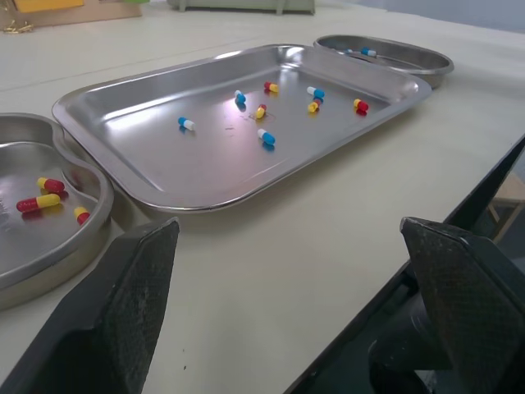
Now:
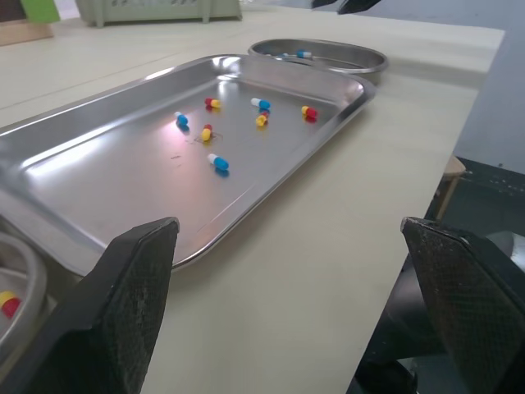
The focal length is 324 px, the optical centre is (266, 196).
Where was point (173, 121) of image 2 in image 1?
[233, 99]
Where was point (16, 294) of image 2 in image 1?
[88, 210]
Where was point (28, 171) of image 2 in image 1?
[107, 123]
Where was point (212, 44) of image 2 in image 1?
[280, 34]
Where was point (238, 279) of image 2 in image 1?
[264, 232]
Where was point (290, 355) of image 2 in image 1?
[296, 297]
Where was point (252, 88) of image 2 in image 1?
[310, 77]
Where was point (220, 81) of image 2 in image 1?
[281, 69]
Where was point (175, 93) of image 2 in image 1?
[239, 75]
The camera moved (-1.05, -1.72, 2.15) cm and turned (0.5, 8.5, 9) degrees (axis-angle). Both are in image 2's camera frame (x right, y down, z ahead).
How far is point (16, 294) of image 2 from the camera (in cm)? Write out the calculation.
In image 1: (88, 210)
Lens distortion: too large to triangulate
Estimated depth: about 14.4 cm
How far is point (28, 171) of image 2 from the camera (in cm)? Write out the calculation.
In image 1: (107, 123)
Lens distortion: too large to triangulate
Estimated depth: about 23.5 cm
